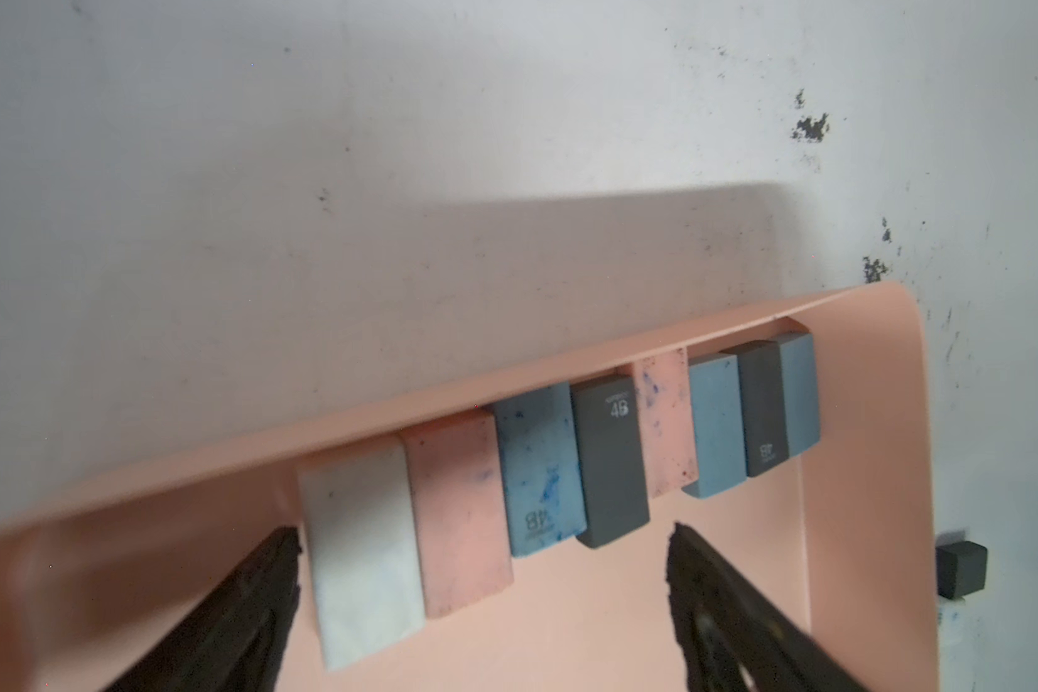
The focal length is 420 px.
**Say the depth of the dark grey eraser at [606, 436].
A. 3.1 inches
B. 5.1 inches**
B

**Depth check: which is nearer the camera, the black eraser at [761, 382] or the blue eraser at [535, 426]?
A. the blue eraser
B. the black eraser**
A

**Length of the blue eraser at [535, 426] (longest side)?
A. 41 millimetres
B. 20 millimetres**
A

